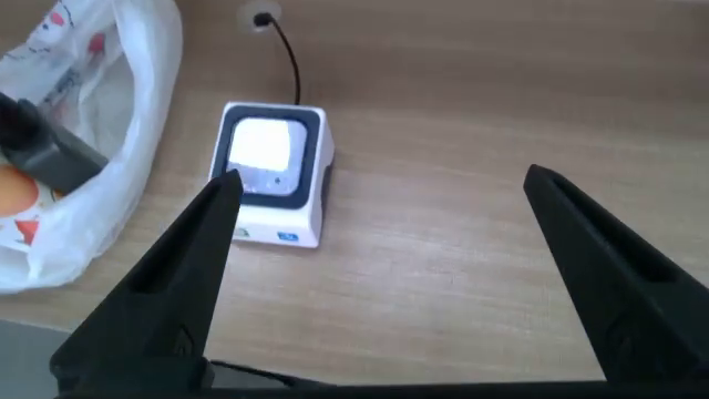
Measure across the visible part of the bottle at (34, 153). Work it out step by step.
Physical size ≈ 4.7 cm
Opposite edges: (22, 170), (56, 124)
Size in pixels = √((56 - 22)² + (170 - 124)²) = 57 px
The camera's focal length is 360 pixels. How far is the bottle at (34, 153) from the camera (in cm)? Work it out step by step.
Distance = focal length · physical size / size in pixels = 360 · 4.7 / 57 = 29.7 cm
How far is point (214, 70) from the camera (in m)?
0.451
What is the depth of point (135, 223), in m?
0.361
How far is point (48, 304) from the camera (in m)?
0.328
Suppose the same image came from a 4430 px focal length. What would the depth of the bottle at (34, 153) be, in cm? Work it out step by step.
Distance = focal length · physical size / size in pixels = 4430 · 4.7 / 57 = 365.3 cm
